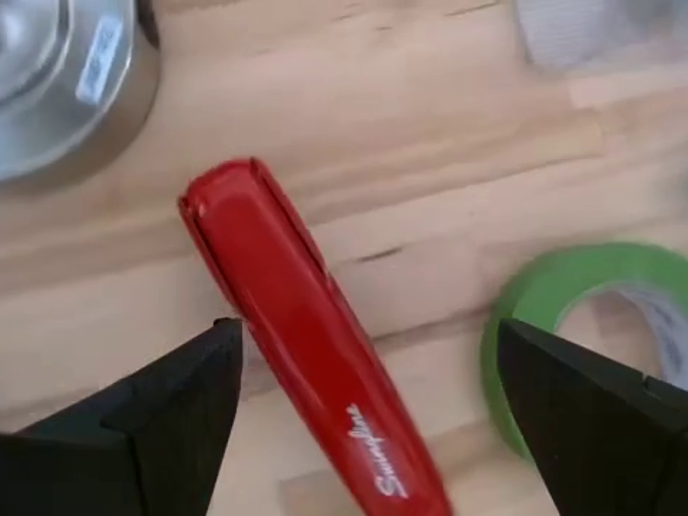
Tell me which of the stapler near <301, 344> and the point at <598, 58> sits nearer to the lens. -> the stapler near <301, 344>
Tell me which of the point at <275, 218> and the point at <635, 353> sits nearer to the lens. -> the point at <275, 218>
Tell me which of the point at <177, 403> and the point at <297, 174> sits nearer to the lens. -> the point at <177, 403>
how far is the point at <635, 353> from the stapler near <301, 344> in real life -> about 0.187m
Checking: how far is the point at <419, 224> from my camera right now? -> about 0.230m
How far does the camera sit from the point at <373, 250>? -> about 0.225m
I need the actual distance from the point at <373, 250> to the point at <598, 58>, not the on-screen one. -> about 0.161m
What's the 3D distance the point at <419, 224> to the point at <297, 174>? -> about 0.064m
